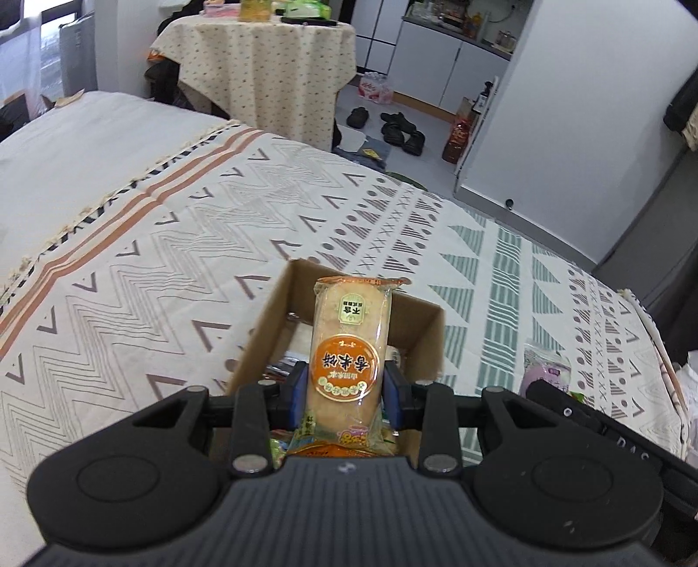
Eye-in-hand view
Please tell me the depth of the cloth-covered table at pixel (266, 66) as seen from the camera. Use a full sentence. -> Seen from the camera, the cloth-covered table at pixel (266, 66) lies at a depth of 64.5 centimeters.
the depth at the rice cracker packet at pixel (349, 345)? Use a full sentence. -> The estimated depth of the rice cracker packet at pixel (349, 345) from the camera is 13.6 centimeters.
Find a patterned cover and give the pixel. -> (175, 244)
Work out whether point (351, 136) or point (286, 347) is the more distant one. Use a full sentence. -> Of point (351, 136) and point (286, 347), the more remote from the camera is point (351, 136).
